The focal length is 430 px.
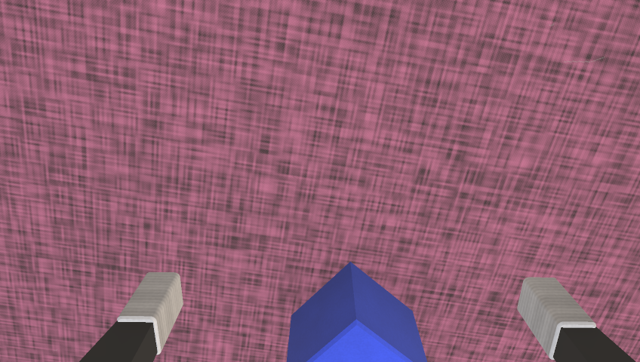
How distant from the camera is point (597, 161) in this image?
0.543ft

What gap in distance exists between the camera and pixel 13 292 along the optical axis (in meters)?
0.191

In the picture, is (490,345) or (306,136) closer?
(306,136)

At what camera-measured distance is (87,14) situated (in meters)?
0.147

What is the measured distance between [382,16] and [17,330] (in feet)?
0.690

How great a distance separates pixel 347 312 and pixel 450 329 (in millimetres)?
67

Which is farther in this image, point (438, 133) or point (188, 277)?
point (188, 277)

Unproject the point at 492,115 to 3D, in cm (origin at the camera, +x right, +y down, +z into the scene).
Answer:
(6.4, -2.4, 15.9)

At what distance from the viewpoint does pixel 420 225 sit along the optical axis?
177mm

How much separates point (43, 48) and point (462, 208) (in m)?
0.166

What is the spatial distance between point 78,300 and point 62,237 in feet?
0.105

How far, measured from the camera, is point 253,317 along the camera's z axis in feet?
0.641

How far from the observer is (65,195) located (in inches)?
6.80

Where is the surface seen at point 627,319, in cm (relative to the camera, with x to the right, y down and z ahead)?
(13.8, 6.2, 19.4)

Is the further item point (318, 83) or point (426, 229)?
point (426, 229)

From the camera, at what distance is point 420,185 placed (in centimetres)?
17.0

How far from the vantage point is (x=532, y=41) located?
0.489 feet

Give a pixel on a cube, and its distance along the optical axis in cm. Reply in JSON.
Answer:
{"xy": [354, 324], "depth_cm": 14.9}
